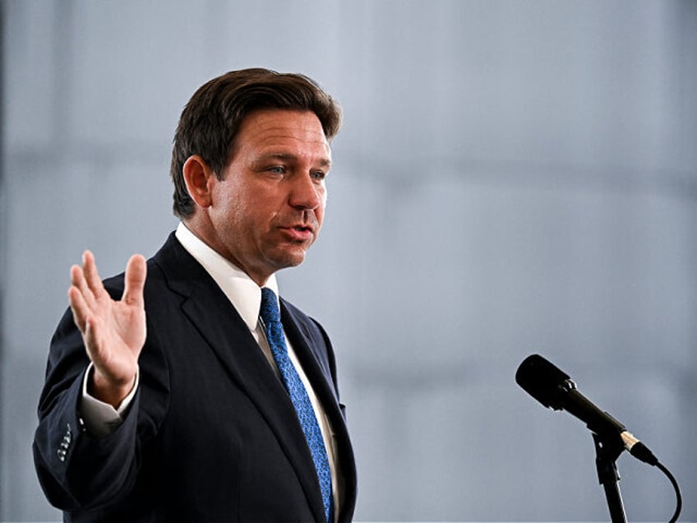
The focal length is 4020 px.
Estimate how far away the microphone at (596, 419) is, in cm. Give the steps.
Edge pixels: (522, 360), (656, 464)
True size across the view ~ 20.8 cm
Size in the image = sqrt((656 - 522)**2 + (464 - 360)**2) = 170 px
Distance = focal length * true size / size in the image = 4020 * 20.8 / 170 = 491.9 cm
